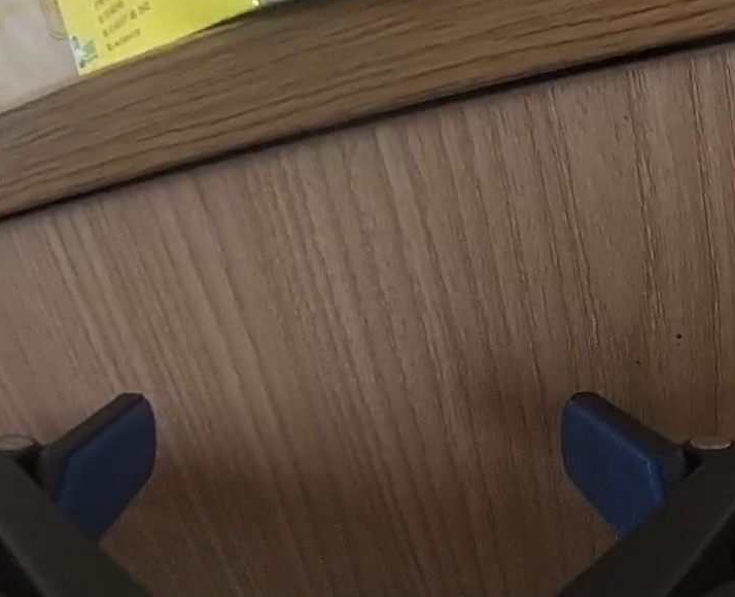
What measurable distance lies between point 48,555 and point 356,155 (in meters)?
0.106

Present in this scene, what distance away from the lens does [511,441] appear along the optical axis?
0.579ft

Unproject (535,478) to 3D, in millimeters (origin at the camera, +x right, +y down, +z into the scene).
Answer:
(41, 44, 180)

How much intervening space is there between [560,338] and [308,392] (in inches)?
2.43

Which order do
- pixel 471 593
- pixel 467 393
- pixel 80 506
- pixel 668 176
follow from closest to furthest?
pixel 80 506 < pixel 668 176 < pixel 467 393 < pixel 471 593

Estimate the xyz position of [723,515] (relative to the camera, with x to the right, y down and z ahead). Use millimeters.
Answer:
(39, 24, 75)

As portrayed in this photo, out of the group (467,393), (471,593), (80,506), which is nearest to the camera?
(80,506)

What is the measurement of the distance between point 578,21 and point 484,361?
7.7 centimetres

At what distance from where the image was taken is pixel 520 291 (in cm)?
15.9

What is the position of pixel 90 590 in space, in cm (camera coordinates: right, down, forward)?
(-2.5, 2.7, 6.3)

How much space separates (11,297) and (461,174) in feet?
0.419

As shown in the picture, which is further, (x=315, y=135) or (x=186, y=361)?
(x=186, y=361)

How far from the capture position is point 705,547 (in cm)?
7.0

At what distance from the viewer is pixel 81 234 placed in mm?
180

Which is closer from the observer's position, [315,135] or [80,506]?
[80,506]

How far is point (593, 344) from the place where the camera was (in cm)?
16.1

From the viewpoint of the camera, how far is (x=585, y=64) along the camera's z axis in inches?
5.39

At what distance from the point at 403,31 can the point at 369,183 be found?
0.112ft

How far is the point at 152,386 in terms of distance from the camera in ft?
0.642

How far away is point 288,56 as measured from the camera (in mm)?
141

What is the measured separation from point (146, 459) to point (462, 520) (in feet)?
0.307

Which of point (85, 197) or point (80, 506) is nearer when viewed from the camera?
point (80, 506)

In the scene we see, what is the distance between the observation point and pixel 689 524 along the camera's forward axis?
2.92 inches
